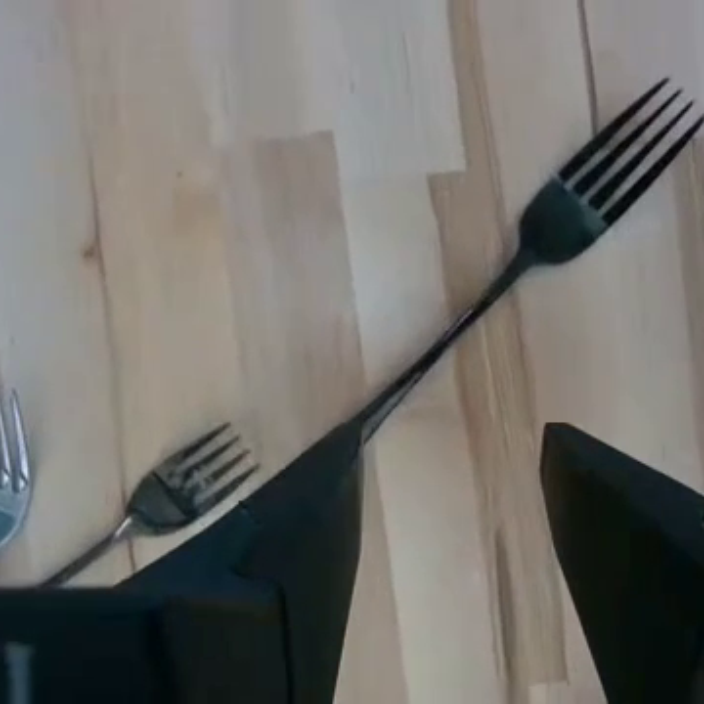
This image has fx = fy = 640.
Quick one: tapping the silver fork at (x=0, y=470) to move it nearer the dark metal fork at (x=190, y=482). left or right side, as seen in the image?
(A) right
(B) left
B
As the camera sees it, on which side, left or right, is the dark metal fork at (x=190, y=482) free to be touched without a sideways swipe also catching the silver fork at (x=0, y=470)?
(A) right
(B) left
A
